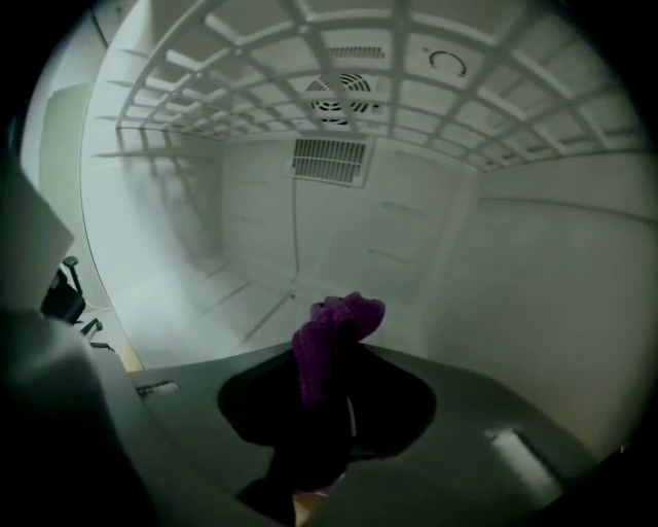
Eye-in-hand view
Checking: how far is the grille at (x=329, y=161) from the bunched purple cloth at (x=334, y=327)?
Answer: 17.8cm
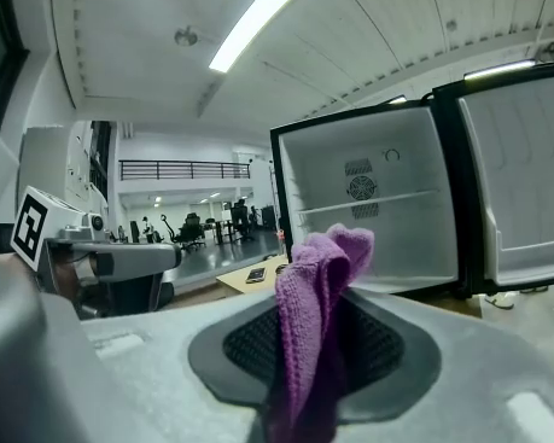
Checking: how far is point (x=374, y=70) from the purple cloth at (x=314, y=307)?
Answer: 305.9cm
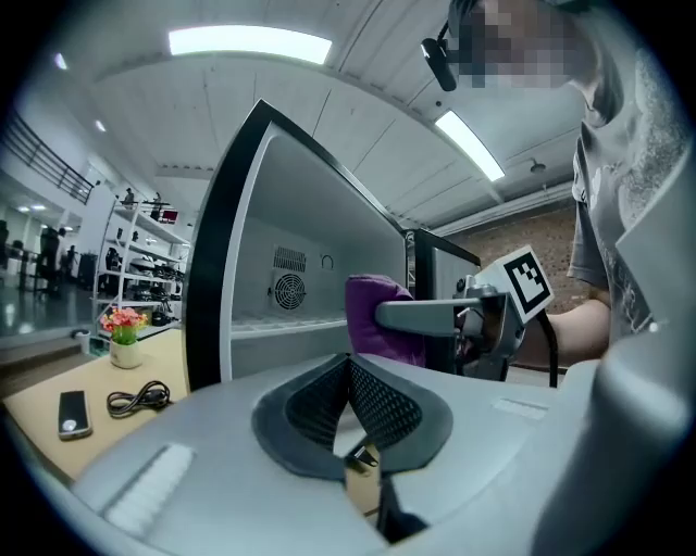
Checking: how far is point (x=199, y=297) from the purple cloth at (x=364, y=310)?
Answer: 13.9cm
